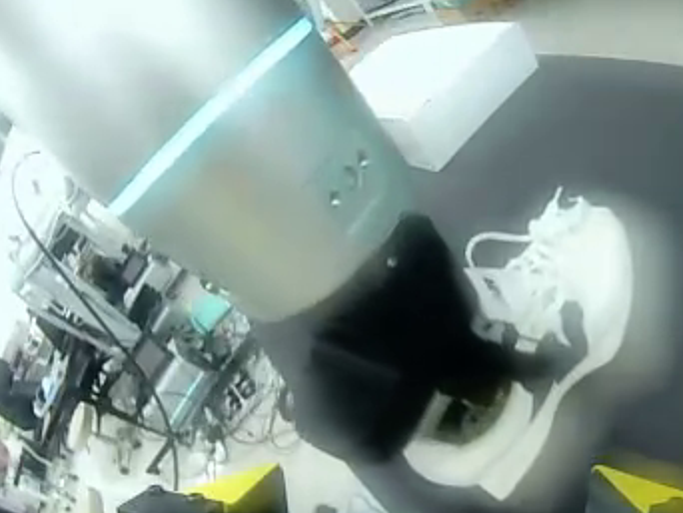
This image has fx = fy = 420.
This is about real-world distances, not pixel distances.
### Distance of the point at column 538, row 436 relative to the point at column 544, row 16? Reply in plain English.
Just about 305.9 cm.

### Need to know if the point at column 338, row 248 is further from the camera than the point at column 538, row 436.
no

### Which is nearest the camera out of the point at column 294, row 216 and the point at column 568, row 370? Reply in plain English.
The closer one is the point at column 294, row 216.

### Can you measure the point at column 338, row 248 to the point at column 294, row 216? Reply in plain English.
Straight line: 2.0 cm.

